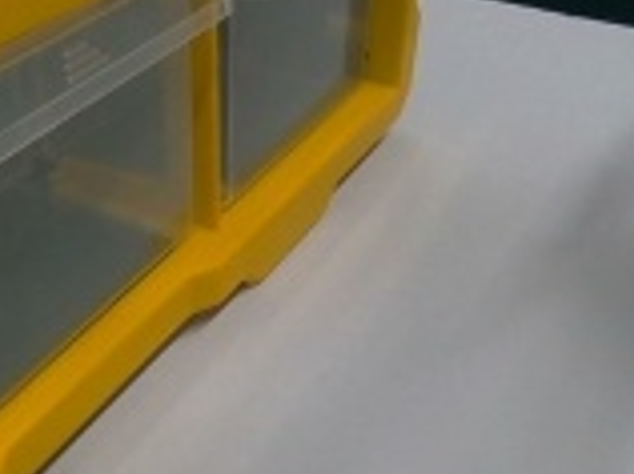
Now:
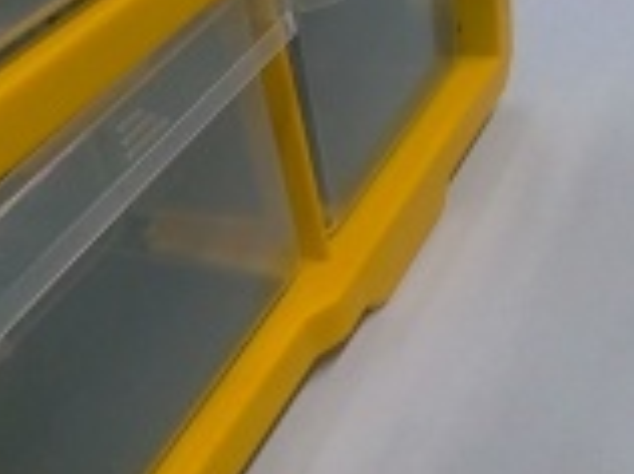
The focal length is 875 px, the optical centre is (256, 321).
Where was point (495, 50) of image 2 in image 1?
[396, 82]
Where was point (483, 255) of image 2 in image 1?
[353, 256]
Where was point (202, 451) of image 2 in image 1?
[75, 373]
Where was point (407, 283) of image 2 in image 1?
[282, 268]
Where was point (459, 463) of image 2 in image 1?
[302, 425]
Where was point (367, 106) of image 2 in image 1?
[274, 102]
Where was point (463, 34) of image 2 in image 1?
[370, 61]
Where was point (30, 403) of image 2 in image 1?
out of view
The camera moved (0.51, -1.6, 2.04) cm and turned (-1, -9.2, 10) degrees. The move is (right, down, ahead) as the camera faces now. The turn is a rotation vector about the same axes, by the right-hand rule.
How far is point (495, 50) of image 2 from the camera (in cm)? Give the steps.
Match in image 1: (396, 82)
Lens distortion: small
Without the rotation = (396, 82) rotated by (1, 9.2, -10) degrees = (498, 23)
Shift in y = 23 − 50 = -27 px
Pixels from centre = 23 − 321 = -298 px
Depth = (focal length × move down − pixels from centre × move ahead) / shift = (875 × (-1.6) − (-298) × 2.04) / (-27) = (-1400 − (-607.92)) / (-27) = -792.08 / (-27) = 29.3 cm
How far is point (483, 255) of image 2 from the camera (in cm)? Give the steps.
Match in image 1: (353, 256)
Lens distortion: small
Without the rotation = (353, 256) rotated by (1, 9.2, -10) degrees = (484, 210)
Shift in y = 210 − 255 = -45 px
Pixels from centre = 210 − 321 = -111 px
Depth = (focal length × move down − pixels from centre × move ahead) / shift = (875 × (-1.6) − (-111) × 2.04) / (-45) = (-1400 − (-226.44)) / (-45) = -1173.56 / (-45) = 26.1 cm
